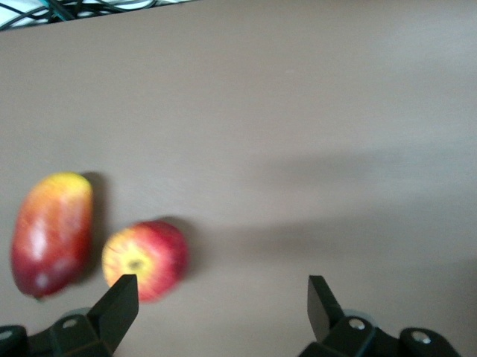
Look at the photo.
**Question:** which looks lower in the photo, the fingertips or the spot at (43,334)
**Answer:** In the photo, the spot at (43,334) appears lower than the fingertips.

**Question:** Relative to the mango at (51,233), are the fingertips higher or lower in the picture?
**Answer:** The fingertips are lower in the picture.

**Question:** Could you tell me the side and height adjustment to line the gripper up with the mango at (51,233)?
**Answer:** The in-plane displacement between the gripper axis and the mango at (51,233) amounts to 16 cm to the left and 1 cm up.

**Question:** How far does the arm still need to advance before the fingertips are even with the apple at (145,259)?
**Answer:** The forward distance from the fingertips along the gripper's axis to the apple at (145,259) is 7 cm.

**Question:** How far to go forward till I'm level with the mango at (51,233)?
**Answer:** The forward distance from the fingertips along the gripper's axis to the mango at (51,233) is 9 cm.

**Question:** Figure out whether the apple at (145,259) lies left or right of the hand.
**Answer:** In this image, the apple at (145,259) sits on the gripper's left.

